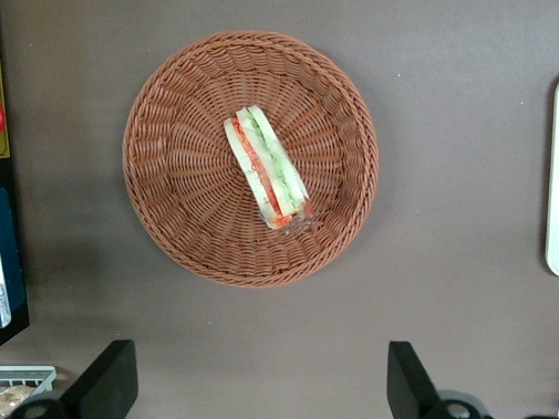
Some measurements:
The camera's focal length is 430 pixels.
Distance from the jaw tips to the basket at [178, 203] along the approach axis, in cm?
around 39.0 cm
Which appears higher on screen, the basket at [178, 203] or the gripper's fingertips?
the basket at [178, 203]
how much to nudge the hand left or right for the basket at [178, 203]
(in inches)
left: 5.4 in
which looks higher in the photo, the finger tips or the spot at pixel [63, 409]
the finger tips
